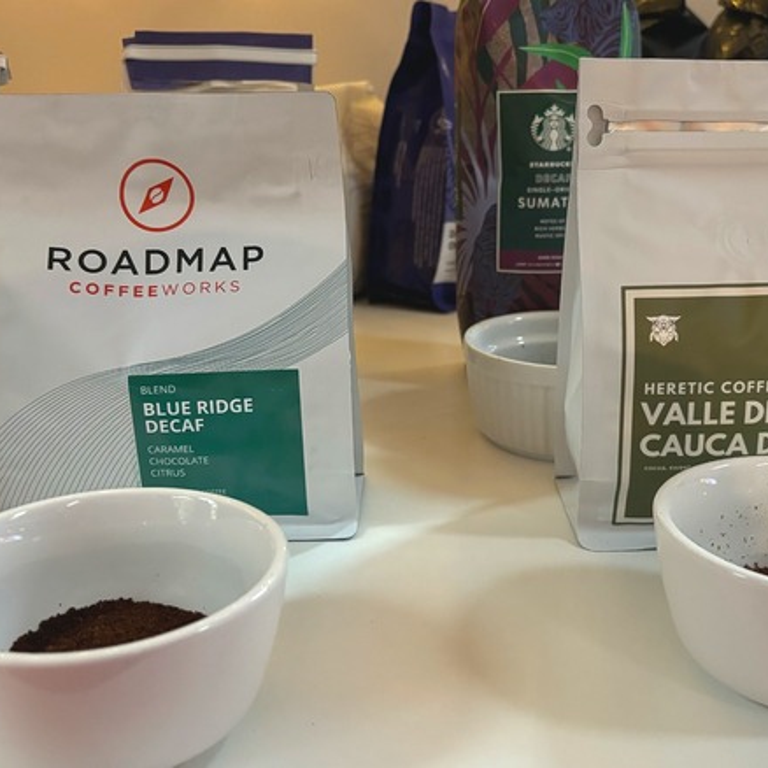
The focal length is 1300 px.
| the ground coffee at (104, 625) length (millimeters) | 64 |
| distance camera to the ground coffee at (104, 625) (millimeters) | 440 |
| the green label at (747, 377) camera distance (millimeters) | 529 |
